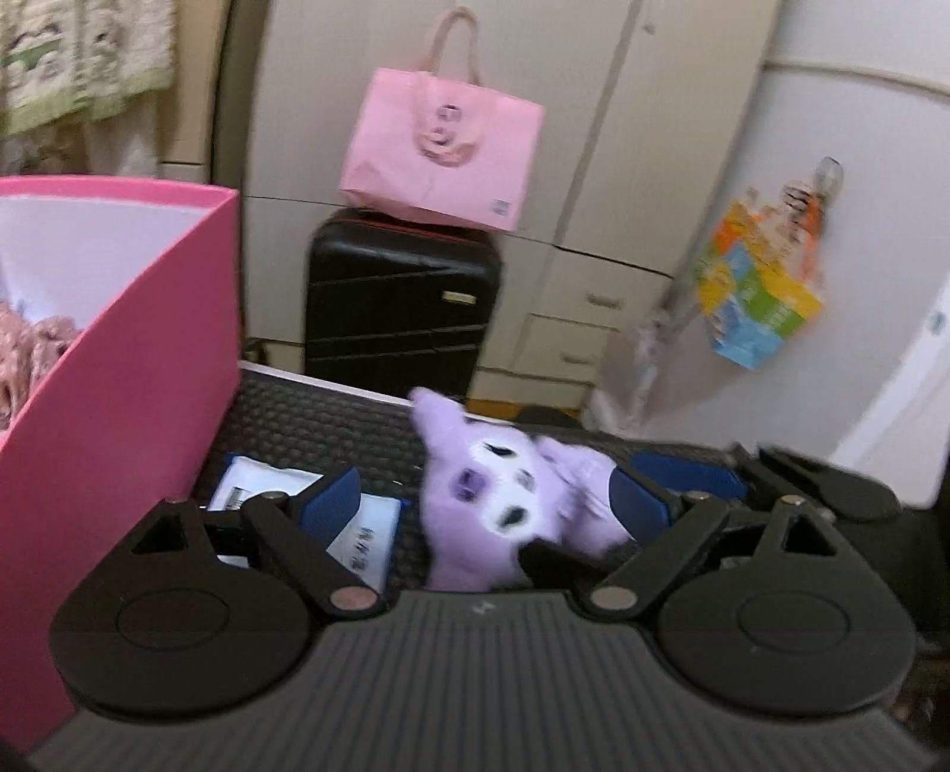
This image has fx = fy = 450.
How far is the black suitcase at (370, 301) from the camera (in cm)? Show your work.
Actual size ≈ 33.1 cm
Endpoints: (307, 290), (488, 322)
Size in pixels = √((488 - 307)² + (322 - 290)²) = 184 px
Distance = focal length × actual size / size in pixels = 450 × 33.1 / 184 = 81.0 cm
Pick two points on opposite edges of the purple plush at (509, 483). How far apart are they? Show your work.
Actual size ≈ 6.2 cm
Endpoints: (421, 492), (563, 479)
Size in pixels = √((563 - 421)² + (492 - 479)²) = 143 px
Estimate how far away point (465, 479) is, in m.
0.18
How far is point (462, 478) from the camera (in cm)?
17.9
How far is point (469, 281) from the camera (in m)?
0.76
